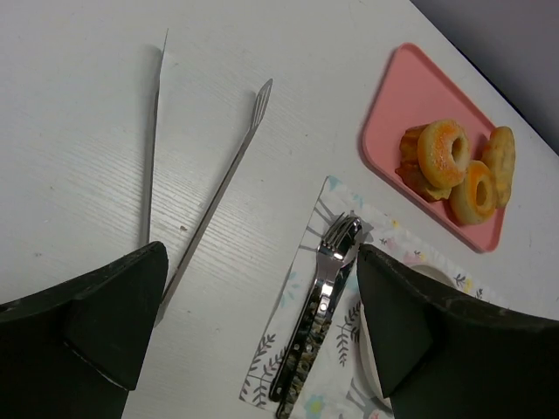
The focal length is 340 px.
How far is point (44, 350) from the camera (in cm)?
7.2
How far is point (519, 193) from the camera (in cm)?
61.6
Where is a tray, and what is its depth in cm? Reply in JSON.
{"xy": [417, 95], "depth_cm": 51.3}
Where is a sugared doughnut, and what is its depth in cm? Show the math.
Position in the image: (500, 154)
Endpoints: (498, 127), (498, 207)
Apparent size = 207 − 127 = 80 px
Real size ≈ 12.9 cm
Distance from the camera = focal length × real size ÷ apparent size = 340 × 12.9 ÷ 80 = 54.8 cm
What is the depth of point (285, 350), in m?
0.361
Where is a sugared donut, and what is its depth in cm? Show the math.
Position in the image: (443, 144)
Endpoints: (443, 120), (443, 188)
Apparent size = 188 − 120 = 68 px
Real size ≈ 9.1 cm
Distance from the camera = focal length × real size ÷ apparent size = 340 × 9.1 ÷ 68 = 45.5 cm
